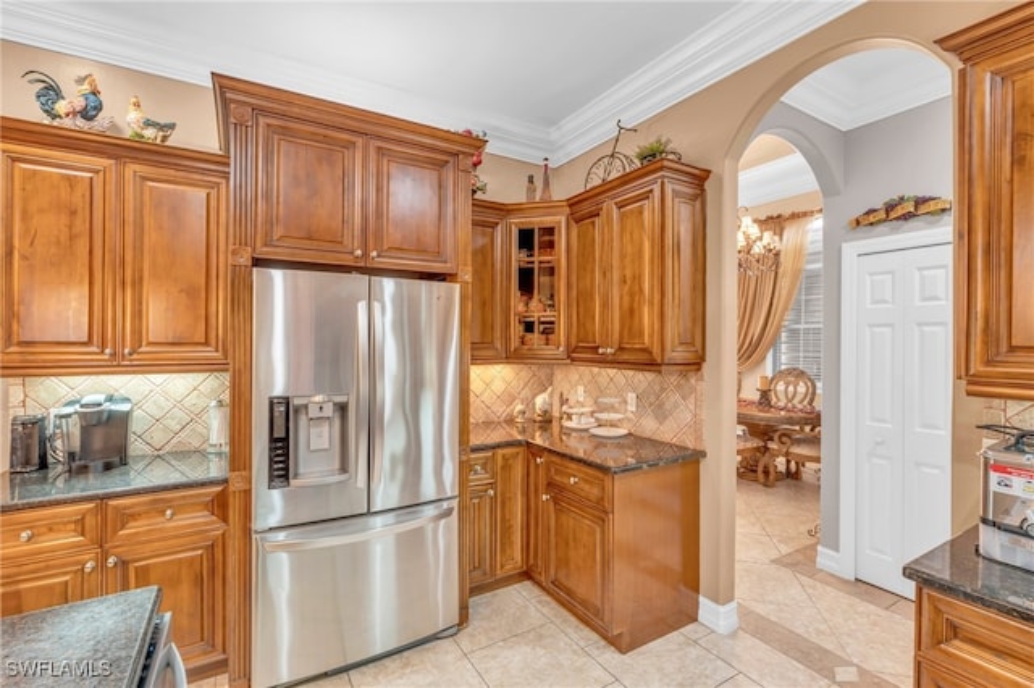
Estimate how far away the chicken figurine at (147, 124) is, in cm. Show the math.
Edges: (128, 107), (171, 136)
True size ~ 26.6 cm
Apparent size = sqrt((171 - 128)**2 + (136 - 107)**2) = 52 px
Focal length ~ 480 px
Depth = focal length * true size / apparent size = 480 * 26.6 / 52 = 245.5 cm
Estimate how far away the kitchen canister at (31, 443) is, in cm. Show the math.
Edges: (28, 414), (28, 472)
True size ~ 27.1 cm
Apparent size = 472 - 414 = 58 px
Depth = focal length * true size / apparent size = 480 * 27.1 / 58 = 224.3 cm
